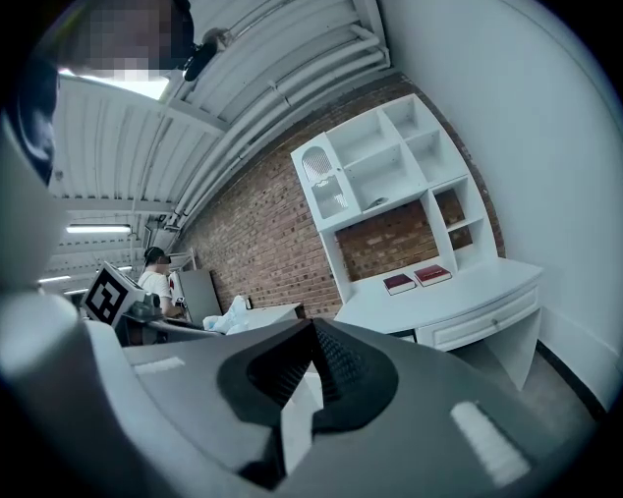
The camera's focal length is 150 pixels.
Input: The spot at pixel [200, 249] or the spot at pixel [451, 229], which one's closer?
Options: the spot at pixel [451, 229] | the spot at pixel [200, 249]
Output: the spot at pixel [451, 229]
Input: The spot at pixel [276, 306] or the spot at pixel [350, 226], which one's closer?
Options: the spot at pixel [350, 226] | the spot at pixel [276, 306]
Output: the spot at pixel [350, 226]
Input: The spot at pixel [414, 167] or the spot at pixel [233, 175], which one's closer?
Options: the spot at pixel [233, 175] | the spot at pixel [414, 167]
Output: the spot at pixel [414, 167]
